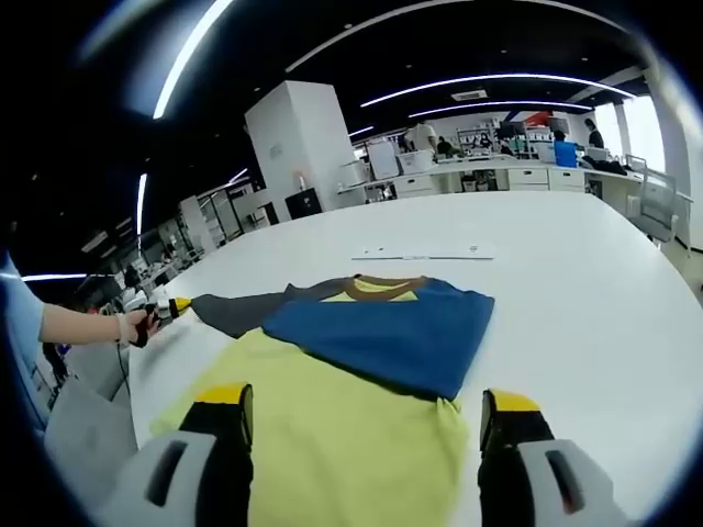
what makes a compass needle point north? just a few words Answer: earth's magnetic field
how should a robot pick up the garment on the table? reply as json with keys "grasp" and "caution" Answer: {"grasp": "pinch an edge of the fabric and lift slowly", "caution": "avoid pulling hard while another gripper is holding it"}
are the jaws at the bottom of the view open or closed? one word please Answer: open
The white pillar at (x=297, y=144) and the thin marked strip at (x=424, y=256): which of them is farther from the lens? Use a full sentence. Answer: Comparing how far the white pillar at (x=297, y=144) and the thin marked strip at (x=424, y=256) are from the camera, the farther is the white pillar.
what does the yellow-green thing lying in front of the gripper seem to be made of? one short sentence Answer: it seems to be made of soft fabric.
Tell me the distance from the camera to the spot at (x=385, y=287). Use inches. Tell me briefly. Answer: The spot at (x=385, y=287) sits 13.7 inches from the camera.
